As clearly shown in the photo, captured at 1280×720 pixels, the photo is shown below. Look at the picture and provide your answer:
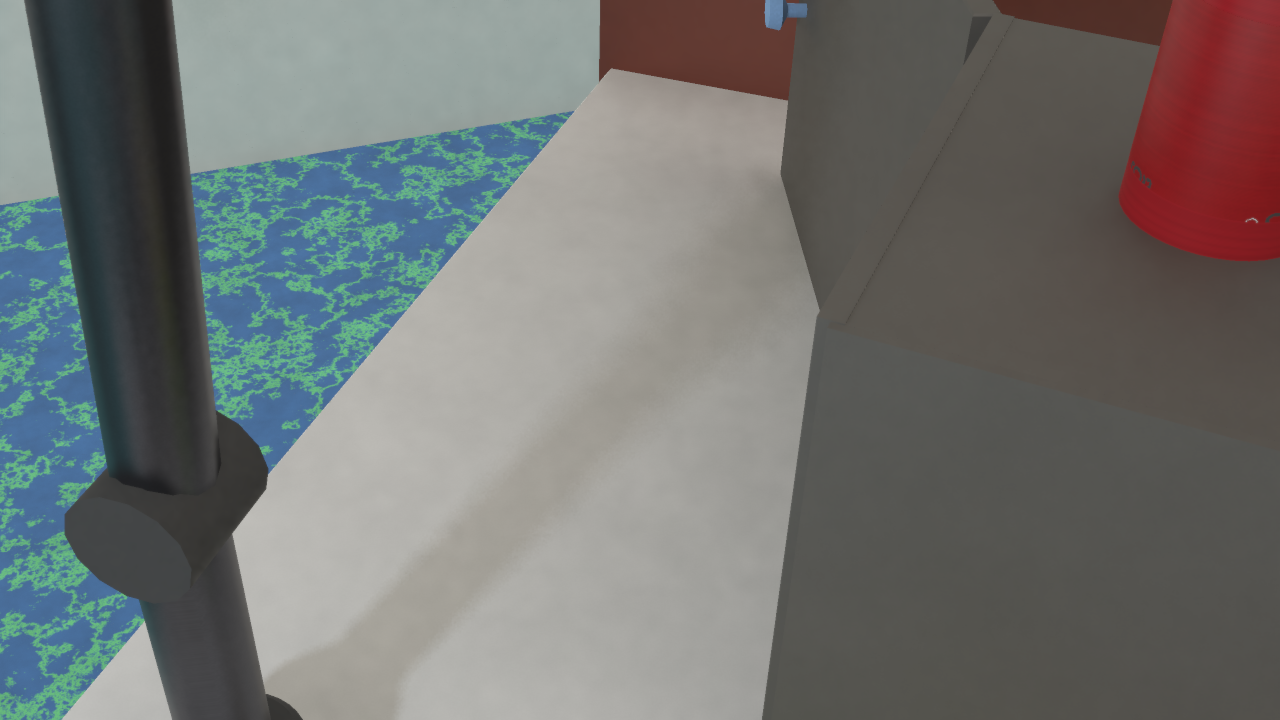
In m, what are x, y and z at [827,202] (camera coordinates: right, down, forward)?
(0.126, -0.106, 0.920)

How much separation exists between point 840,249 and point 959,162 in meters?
0.384

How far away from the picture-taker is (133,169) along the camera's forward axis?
1.340 ft

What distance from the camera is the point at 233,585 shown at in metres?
0.540

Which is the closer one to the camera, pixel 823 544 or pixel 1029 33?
pixel 823 544

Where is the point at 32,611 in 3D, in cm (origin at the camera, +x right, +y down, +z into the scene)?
(-77.5, 32.1, 174.7)

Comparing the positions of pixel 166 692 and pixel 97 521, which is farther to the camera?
pixel 166 692

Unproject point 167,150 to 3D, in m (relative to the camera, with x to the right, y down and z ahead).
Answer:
(-0.143, -0.063, 0.414)

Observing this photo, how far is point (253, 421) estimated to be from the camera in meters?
2.055

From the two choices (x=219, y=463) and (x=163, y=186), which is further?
(x=219, y=463)

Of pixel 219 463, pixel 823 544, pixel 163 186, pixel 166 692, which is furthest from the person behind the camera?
pixel 166 692

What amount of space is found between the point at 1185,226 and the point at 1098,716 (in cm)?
16.5

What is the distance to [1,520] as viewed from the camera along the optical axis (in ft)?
6.146

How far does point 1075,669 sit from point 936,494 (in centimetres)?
7.9

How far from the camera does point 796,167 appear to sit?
3.379 ft

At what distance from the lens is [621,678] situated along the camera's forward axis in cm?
69.3

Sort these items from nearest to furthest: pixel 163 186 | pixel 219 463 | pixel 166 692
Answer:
pixel 163 186
pixel 219 463
pixel 166 692

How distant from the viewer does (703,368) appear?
899mm

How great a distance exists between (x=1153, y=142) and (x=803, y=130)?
56.0 centimetres

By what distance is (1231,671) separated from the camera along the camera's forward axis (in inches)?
16.69

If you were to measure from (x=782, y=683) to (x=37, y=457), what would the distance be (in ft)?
5.677

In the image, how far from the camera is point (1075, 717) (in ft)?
1.514

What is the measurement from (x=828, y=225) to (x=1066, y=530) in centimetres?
51.8
